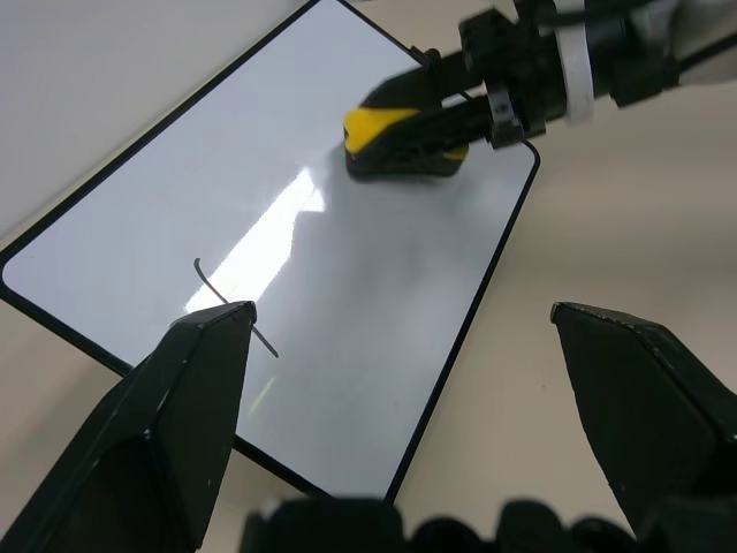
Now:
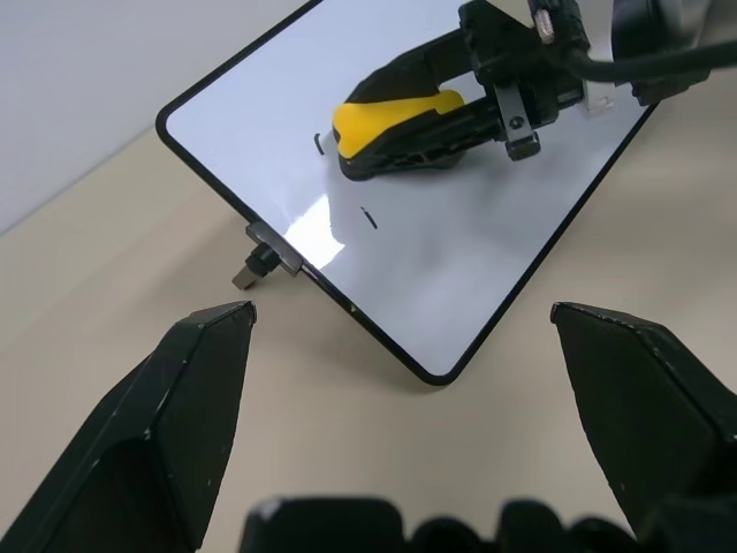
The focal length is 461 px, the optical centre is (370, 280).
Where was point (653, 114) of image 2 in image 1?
[535, 185]
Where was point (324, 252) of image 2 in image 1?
hidden
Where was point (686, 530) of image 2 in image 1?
on the gripper
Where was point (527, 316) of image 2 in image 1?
[454, 417]
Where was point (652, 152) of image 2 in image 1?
[541, 224]
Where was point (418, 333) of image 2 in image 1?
[342, 470]
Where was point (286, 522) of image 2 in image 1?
on the gripper
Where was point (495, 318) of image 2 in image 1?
[422, 430]
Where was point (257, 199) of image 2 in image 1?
[133, 350]
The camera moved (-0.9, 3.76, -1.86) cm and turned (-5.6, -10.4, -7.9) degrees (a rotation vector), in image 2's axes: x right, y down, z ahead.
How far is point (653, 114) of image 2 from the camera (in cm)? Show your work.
Match in image 1: (535, 185)
Lens distortion: small
Corrected for the turn = (535, 185) rotated by (5.6, 10.4, 7.9) degrees = (659, 159)
Shift in y = 159 − 114 = 45 px
Pixels from centre = 159 − 280 = -121 px
Depth = (focal length × move down − pixels from centre × move ahead) / shift = (461 × 3.76 − (-121) × (-1.86)) / 45 = (1733.36 − 225.06) / 45 = 1508.3 / 45 = 33.5 cm
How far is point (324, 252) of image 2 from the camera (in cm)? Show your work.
Match in image 1: hidden, so can't triangulate
Estimated depth ≈ 22.7 cm
